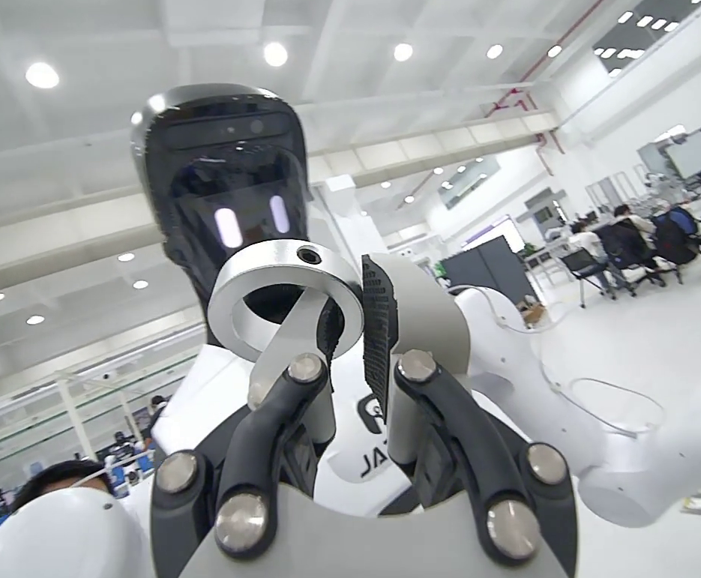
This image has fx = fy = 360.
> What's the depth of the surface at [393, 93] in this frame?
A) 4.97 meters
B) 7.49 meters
A)
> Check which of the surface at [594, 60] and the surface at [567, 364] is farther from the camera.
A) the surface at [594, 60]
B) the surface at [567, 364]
A)
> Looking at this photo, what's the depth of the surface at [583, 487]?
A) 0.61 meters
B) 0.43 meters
B)
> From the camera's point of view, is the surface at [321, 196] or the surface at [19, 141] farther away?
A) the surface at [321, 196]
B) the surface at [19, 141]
A)
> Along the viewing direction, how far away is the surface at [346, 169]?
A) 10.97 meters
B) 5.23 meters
B)
